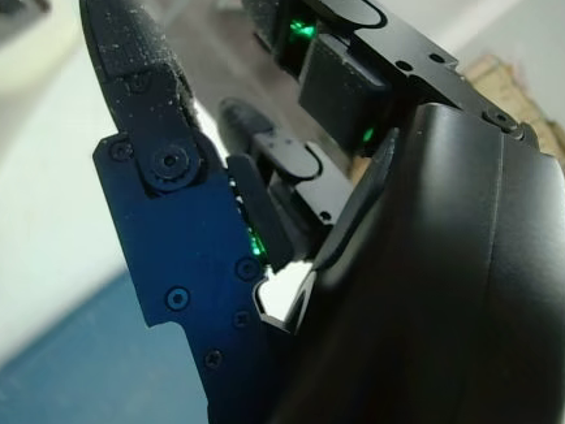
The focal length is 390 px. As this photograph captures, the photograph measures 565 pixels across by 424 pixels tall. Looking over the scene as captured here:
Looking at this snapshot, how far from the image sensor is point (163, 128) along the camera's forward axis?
0.245ft

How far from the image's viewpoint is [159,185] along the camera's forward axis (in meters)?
0.072

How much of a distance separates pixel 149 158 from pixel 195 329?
0.032 metres

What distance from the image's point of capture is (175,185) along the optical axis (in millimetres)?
73

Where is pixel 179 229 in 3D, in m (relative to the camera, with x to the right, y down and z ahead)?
(-0.019, 0.003, 0.072)

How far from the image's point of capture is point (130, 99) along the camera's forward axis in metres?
0.076

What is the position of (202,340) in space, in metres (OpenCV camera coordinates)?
(-0.014, 0.022, 0.069)

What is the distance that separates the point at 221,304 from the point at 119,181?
29 mm

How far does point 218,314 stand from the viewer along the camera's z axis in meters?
0.070

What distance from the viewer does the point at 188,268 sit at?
0.234 feet

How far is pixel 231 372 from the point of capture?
6.8cm

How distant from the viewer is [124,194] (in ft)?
0.239

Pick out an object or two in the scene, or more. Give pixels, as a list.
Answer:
- tray (64, 407)
